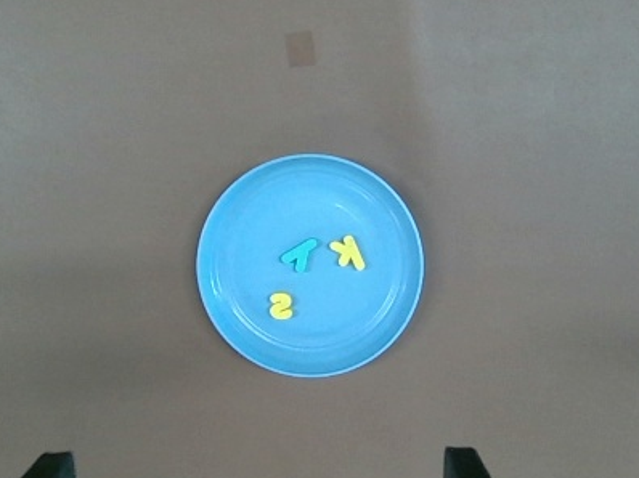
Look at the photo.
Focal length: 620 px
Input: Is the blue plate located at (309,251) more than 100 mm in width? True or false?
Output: True
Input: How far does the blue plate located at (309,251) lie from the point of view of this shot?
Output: 56 cm
